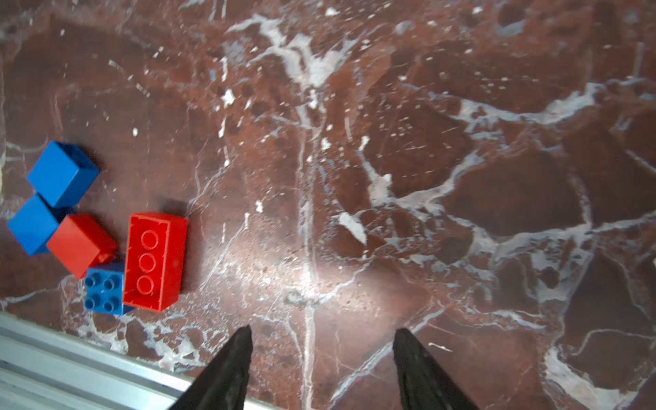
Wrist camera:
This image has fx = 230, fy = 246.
**Question:** Which side of the long red brick at (156,260), right or left, should a spoon go if it must sit between the long red brick at (156,260) and the aluminium rail at (53,354) in the picture?
**Answer:** left

**Question:** When handing tools across in bottom-to-top image order, which of the long red brick at (156,260) or the aluminium rail at (53,354) passes over first?
**Answer:** the aluminium rail

**Question:** Would pushing the long red brick at (156,260) away from the aluminium rail at (53,354) send it rightward in this image?
**Answer:** yes

**Question:** In a NumPy image array indexed as img[row, col] with row 0 at the top, is the row index of the long red brick at (156,260) smaller than that of the aluminium rail at (53,354)?
**Answer:** yes

